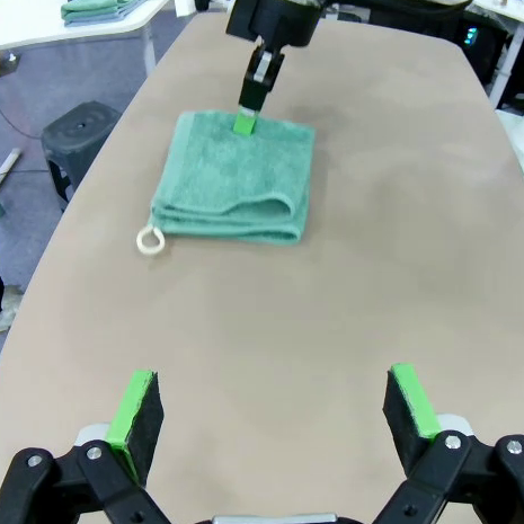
Q: From this photo, how wide is the mint green towel at (232, 185)?
A: Close to 16.0 cm.
